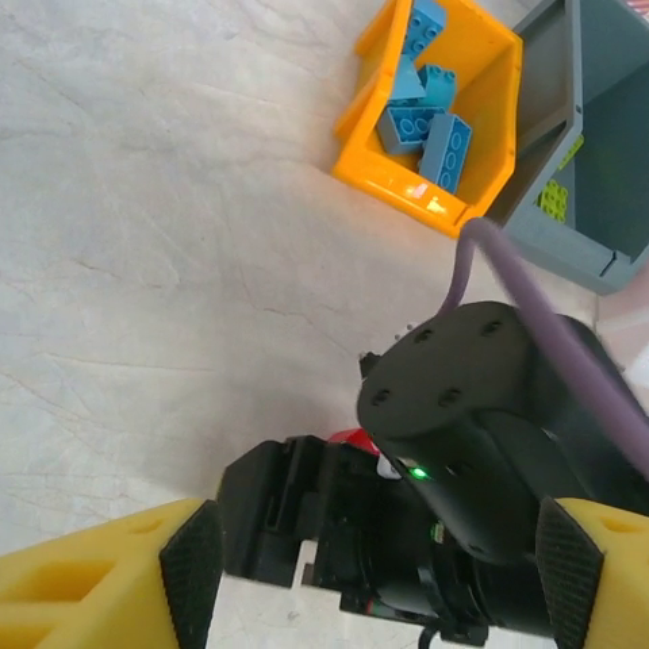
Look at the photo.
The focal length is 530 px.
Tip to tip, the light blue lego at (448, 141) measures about 56 mm.
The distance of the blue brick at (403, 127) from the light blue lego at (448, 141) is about 39 mm.
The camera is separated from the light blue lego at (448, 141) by 409 mm.
